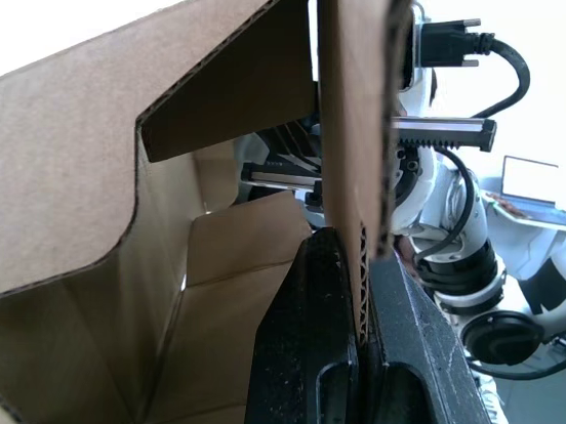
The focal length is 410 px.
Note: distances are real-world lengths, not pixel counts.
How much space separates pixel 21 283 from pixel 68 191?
0.014 m

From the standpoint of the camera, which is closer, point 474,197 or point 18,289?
point 18,289

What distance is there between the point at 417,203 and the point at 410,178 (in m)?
0.025

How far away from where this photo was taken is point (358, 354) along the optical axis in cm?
6.5

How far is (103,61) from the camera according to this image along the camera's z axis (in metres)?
0.054

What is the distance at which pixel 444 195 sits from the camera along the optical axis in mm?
283

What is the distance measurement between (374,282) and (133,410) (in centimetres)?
8.3

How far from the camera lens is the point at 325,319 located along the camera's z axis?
2.55 inches

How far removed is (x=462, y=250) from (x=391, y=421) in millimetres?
271

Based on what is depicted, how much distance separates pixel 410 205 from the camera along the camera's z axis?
24.1 centimetres

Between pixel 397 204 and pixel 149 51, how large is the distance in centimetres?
19.8

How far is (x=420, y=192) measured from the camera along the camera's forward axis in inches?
9.16

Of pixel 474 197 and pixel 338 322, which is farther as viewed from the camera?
pixel 474 197

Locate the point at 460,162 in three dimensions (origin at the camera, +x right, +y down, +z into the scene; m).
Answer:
(0.127, -0.036, 0.281)

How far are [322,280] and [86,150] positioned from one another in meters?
0.043

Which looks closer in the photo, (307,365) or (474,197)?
(307,365)

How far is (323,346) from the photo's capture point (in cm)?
6.1

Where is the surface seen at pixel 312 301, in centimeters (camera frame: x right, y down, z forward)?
(0.5, 1.5, 6.8)

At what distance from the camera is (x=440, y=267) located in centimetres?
31.7

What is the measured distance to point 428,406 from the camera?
55 mm

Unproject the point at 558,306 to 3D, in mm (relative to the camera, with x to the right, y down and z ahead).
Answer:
(232, 80, 328)
